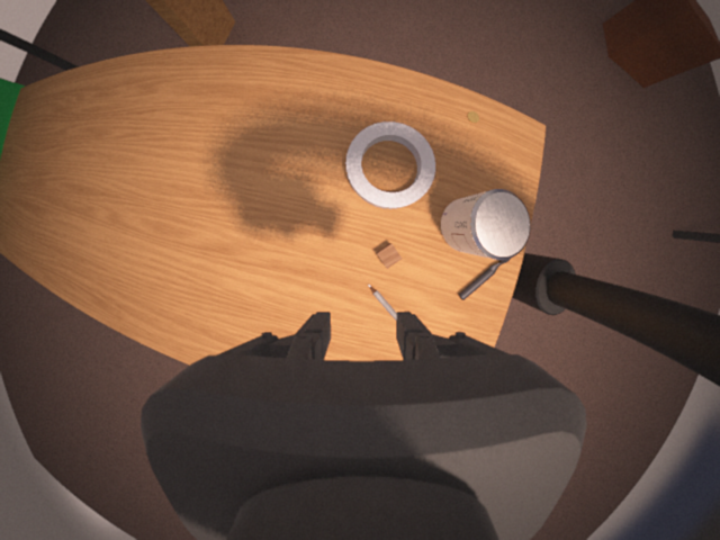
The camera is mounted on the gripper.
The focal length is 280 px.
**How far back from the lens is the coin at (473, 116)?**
34.6cm

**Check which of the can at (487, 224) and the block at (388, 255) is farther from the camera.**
The block

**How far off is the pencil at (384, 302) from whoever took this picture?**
37.4cm

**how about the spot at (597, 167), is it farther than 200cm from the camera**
No

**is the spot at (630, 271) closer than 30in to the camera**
No

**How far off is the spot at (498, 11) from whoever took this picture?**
105.5cm

